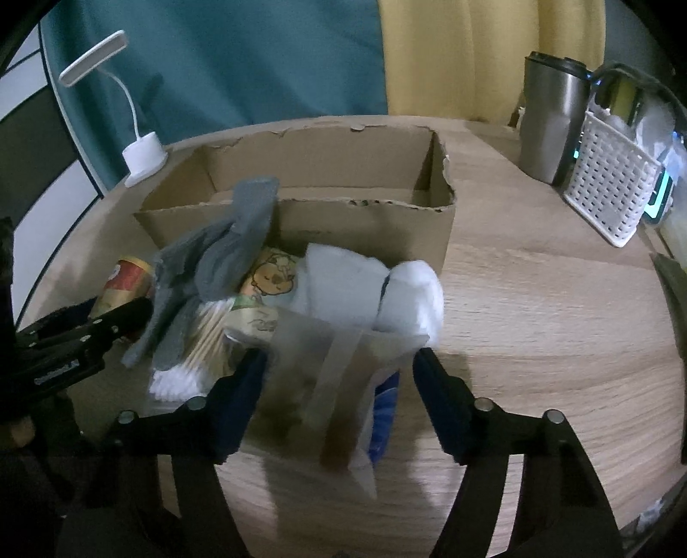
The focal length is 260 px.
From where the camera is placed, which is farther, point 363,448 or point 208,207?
point 208,207

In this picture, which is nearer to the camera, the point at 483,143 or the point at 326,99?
the point at 483,143

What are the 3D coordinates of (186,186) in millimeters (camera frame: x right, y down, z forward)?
(-165, -102, 234)

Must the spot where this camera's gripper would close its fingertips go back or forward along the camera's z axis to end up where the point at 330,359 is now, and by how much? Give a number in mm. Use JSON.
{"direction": "back", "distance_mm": 24}

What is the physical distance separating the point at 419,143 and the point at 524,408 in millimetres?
218

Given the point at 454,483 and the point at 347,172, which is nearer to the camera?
the point at 454,483

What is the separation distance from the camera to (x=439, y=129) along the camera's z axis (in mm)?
356

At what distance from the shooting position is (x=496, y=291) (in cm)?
16.6

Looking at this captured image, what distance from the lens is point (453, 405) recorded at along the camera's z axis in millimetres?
71

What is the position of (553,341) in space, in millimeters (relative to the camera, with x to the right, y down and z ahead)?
(145, 41, 134)

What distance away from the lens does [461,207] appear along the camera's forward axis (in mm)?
224

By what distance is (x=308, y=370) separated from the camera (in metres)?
0.104

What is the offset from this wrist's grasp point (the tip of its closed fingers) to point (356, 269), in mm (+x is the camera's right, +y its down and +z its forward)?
(7, -43, 16)

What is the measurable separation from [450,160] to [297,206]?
24.0 centimetres

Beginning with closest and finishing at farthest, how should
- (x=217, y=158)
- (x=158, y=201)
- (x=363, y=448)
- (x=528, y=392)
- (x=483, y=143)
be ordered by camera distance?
1. (x=363, y=448)
2. (x=528, y=392)
3. (x=158, y=201)
4. (x=217, y=158)
5. (x=483, y=143)

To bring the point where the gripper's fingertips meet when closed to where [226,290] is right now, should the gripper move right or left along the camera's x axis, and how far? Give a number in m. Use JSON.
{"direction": "left", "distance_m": 0.065}

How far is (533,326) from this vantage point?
0.472 feet

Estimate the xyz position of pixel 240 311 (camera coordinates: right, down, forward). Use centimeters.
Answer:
(-5.7, 1.7, 14.2)

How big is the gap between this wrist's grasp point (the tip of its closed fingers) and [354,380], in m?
0.029

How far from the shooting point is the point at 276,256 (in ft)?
0.543

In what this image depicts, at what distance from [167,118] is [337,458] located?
711 mm

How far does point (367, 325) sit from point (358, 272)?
1.18 inches

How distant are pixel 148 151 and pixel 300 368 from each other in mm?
557

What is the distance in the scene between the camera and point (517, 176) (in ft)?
0.833

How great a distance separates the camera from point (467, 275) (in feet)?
0.582

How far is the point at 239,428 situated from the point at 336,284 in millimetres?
86

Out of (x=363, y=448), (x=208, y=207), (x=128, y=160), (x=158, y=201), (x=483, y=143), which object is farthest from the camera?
(x=128, y=160)
